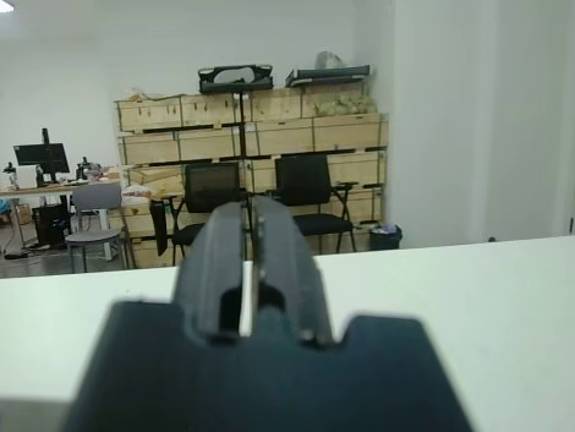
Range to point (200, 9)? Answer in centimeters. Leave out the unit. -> 282.5
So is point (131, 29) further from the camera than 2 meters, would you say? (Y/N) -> Y.
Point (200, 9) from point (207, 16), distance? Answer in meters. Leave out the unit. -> 0.074
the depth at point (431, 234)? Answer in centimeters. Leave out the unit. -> 272.2
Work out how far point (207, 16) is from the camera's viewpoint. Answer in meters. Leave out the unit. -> 2.841
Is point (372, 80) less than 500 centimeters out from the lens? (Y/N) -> Y.
